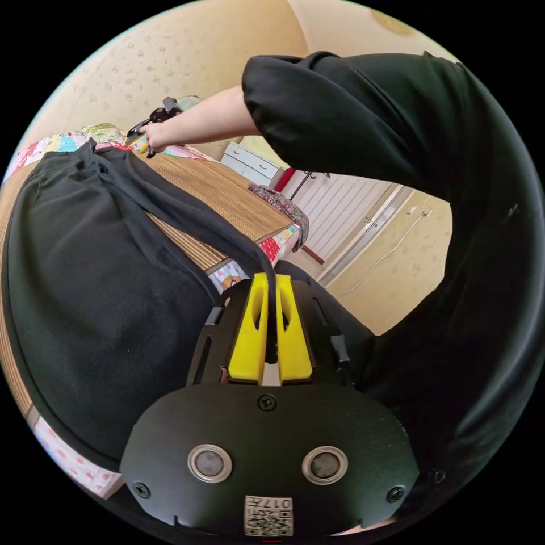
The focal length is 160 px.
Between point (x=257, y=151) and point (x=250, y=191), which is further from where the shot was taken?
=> point (x=257, y=151)
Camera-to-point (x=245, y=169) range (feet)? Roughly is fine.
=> about 6 ft
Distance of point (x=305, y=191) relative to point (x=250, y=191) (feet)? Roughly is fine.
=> about 6 ft
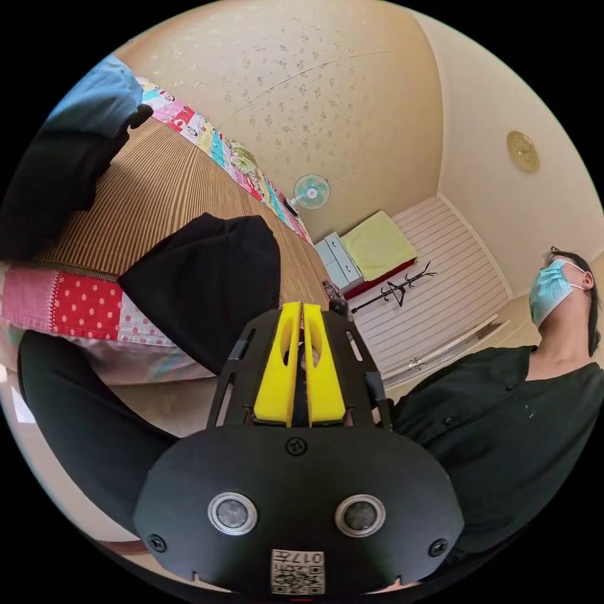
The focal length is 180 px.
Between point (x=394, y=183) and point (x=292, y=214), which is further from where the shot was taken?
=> point (x=394, y=183)
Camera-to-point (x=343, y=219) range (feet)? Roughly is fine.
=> about 8 ft
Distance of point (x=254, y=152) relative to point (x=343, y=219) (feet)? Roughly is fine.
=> about 5 ft
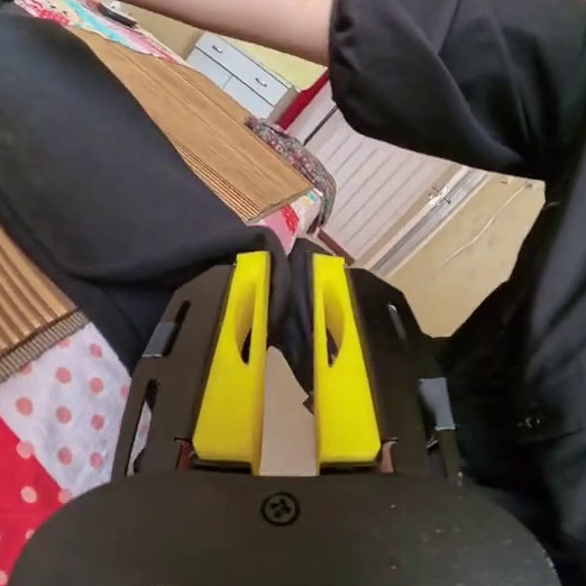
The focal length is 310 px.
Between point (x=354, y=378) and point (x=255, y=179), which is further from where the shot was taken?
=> point (x=255, y=179)
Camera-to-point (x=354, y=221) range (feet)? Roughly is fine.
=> about 10 ft
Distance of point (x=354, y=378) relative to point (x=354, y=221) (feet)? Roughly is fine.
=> about 10 ft
